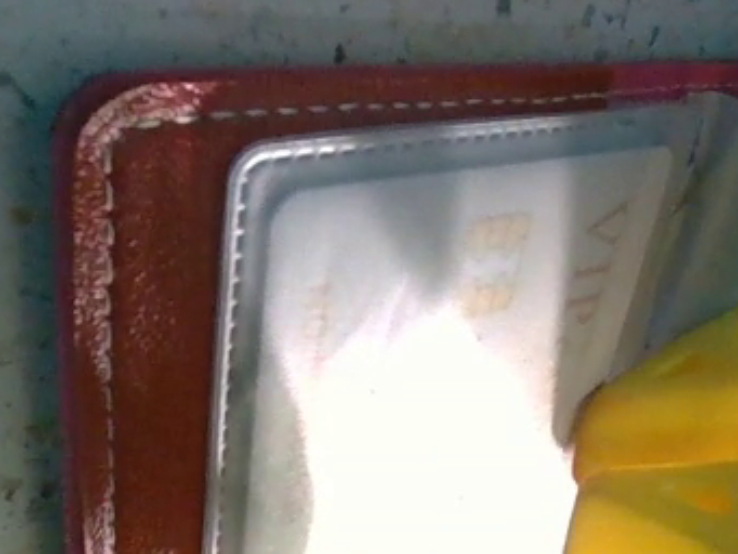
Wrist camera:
**Length of the straight line joining the card holder located at (x=141, y=332) and pixel (x=137, y=552)?
(1) 1.1 cm
(2) 2.4 cm**
2

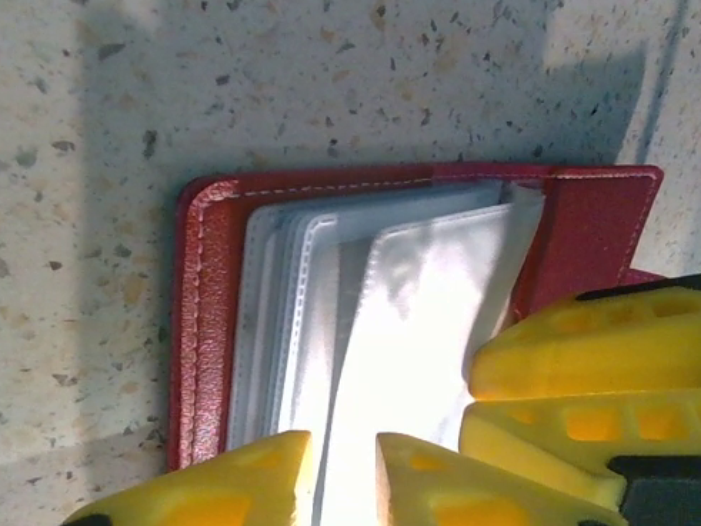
**Length of the straight line joining the pale speckled stone-look worktop located at (x=20, y=129) and pixel (x=439, y=25)?
(1) 7.8 cm
(2) 4.0 cm
(3) 2.1 cm**
1

